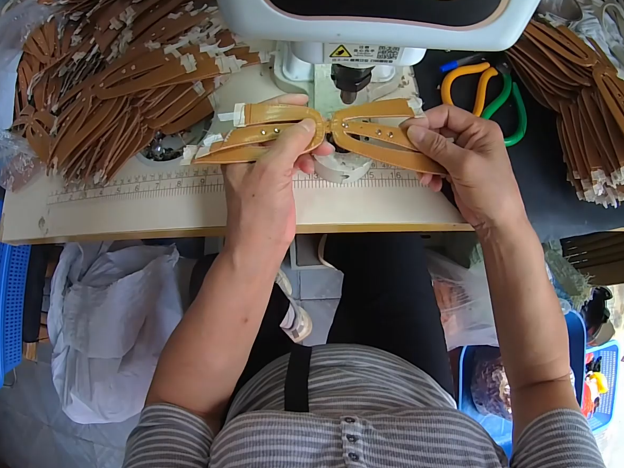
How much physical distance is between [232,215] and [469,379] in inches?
36.95

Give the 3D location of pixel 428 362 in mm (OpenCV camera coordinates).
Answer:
(170, 190, 436)

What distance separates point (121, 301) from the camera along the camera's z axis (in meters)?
0.43

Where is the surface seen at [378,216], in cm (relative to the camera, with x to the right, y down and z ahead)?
(6.0, -1.6, 29.1)

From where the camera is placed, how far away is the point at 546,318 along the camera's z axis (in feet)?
0.78

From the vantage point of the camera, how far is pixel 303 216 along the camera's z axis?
29.0 cm

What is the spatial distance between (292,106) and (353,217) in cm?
11.1

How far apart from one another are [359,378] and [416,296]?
0.19 m

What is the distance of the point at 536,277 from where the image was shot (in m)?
0.23

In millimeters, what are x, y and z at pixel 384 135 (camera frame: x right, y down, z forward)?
(58, -80, 252)

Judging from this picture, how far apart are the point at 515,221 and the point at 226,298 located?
0.23m

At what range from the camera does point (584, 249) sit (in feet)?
2.56

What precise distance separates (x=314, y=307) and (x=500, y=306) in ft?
2.55

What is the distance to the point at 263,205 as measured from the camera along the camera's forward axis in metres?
0.22

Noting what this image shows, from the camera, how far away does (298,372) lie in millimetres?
347

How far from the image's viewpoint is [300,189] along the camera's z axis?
0.969 ft

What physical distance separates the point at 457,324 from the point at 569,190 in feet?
2.00

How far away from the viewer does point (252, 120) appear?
239 mm

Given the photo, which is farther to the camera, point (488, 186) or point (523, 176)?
point (523, 176)

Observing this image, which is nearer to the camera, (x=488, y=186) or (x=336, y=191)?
(x=488, y=186)
